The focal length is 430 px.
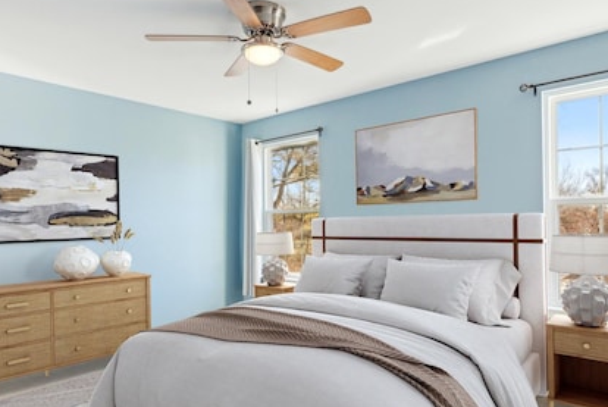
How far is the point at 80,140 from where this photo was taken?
4067mm

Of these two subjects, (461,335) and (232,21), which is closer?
(461,335)

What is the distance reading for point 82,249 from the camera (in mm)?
3722

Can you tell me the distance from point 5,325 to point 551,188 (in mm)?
4227

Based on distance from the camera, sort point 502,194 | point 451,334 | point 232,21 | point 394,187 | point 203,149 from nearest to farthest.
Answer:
point 451,334, point 232,21, point 502,194, point 394,187, point 203,149

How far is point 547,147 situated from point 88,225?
400cm

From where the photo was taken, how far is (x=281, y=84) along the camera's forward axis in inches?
158

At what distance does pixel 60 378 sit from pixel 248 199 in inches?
104

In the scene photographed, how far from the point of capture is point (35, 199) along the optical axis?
375 cm

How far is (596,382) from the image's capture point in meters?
2.80

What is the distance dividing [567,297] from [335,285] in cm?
155

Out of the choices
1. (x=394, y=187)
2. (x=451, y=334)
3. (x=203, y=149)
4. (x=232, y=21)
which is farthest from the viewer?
(x=203, y=149)

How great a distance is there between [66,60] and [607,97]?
4014mm

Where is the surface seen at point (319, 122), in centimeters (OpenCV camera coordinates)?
(17, -86, 469)

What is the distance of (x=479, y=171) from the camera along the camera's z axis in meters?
3.54

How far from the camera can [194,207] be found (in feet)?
16.4

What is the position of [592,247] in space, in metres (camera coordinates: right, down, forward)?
(1.71, 0.26, 2.54)

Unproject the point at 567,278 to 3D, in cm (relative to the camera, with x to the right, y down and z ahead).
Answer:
(200, 57, 324)

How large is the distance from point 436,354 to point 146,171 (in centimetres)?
362

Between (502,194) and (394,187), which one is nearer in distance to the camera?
(502,194)

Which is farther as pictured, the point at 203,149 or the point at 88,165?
the point at 203,149

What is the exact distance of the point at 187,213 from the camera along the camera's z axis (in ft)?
16.1

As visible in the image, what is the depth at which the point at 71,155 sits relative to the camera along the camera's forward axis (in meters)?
3.97
